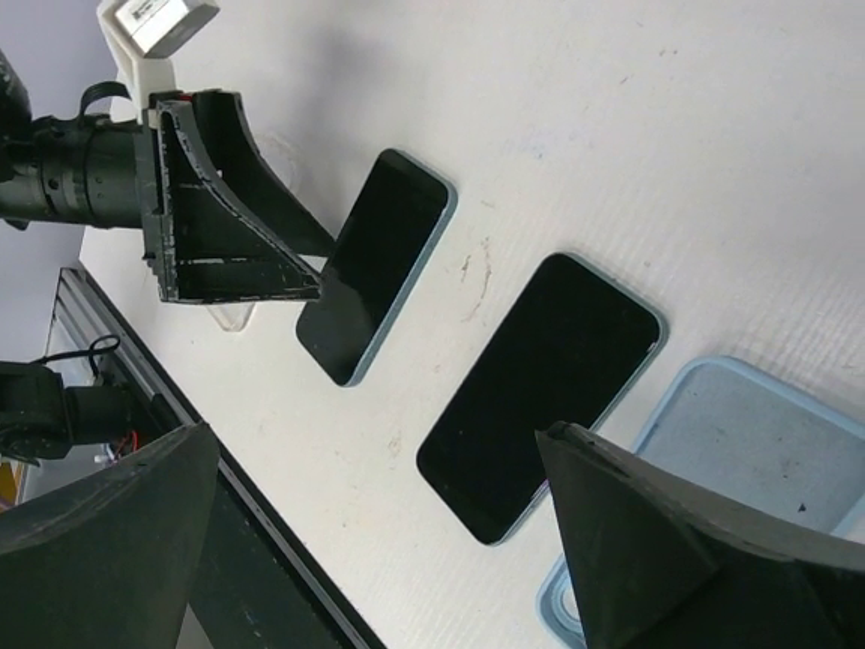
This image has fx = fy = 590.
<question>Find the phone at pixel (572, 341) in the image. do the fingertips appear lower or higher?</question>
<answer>lower</answer>
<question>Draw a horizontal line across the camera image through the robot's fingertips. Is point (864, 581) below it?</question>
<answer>yes</answer>
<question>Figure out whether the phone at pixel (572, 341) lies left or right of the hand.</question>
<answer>right</answer>
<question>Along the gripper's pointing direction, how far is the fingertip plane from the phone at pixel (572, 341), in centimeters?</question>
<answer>10.3</answer>
